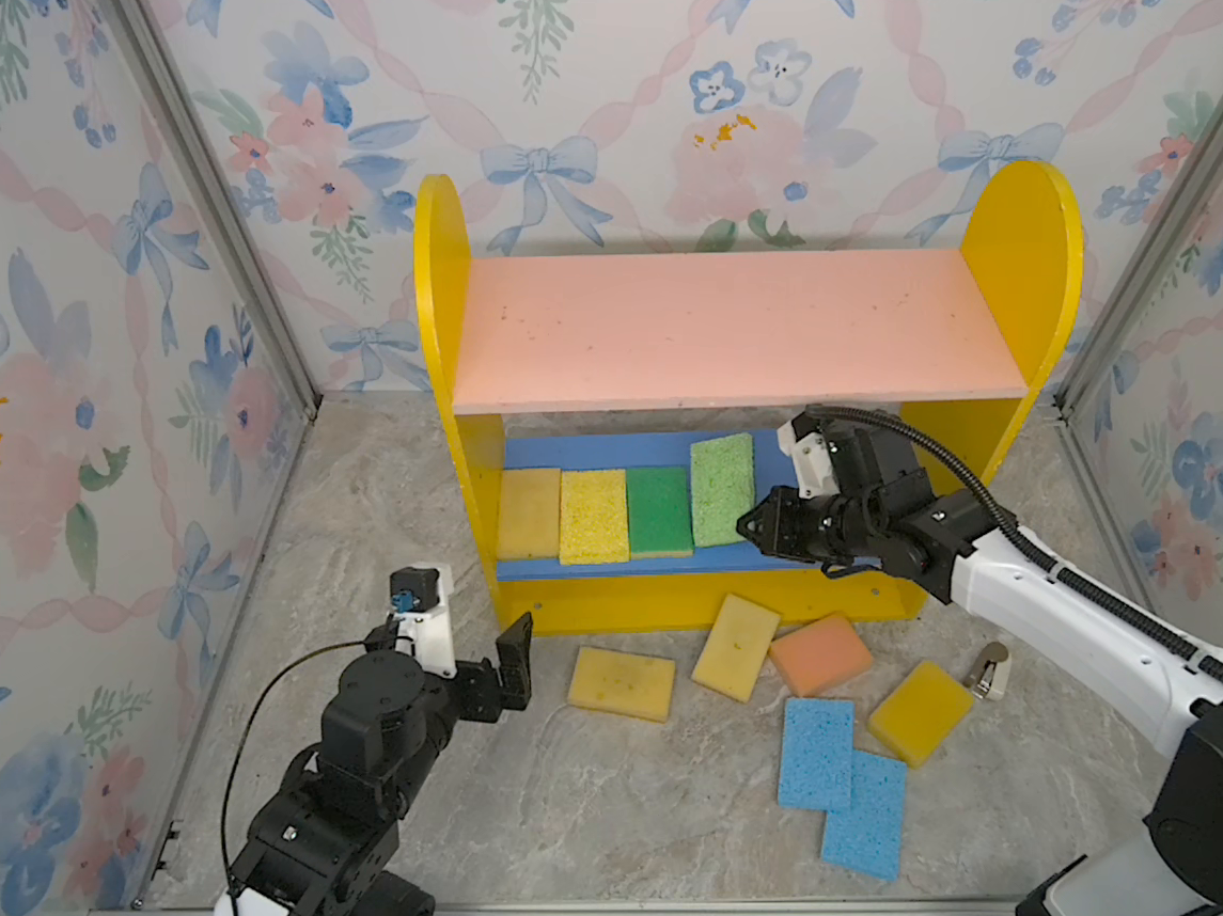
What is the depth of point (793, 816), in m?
0.843
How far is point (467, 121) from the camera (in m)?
0.937
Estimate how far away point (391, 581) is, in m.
0.621
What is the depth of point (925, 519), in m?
0.610
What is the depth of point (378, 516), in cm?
109.1
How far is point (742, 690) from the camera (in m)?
0.917
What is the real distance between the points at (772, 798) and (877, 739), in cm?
14.0
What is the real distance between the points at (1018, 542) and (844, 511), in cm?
16.8
